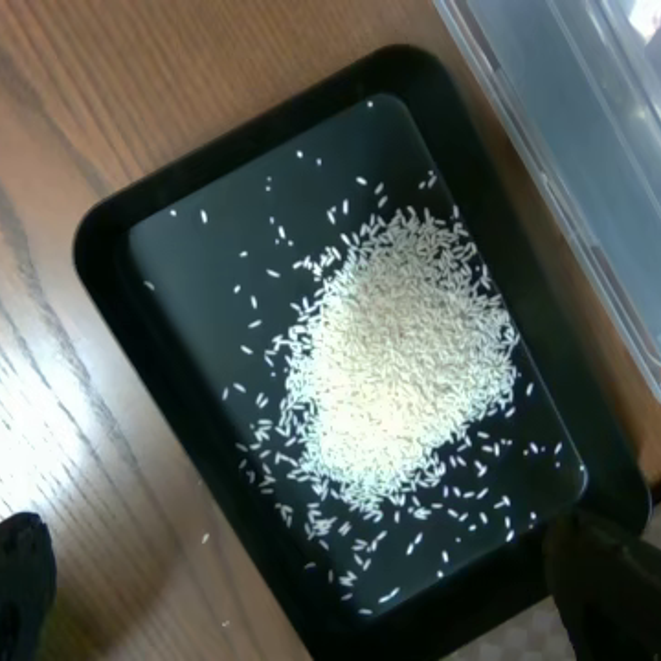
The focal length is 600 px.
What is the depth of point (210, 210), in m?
0.297
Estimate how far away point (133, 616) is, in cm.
32.0
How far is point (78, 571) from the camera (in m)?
0.315
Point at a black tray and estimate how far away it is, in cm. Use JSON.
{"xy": [116, 248], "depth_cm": 29.4}
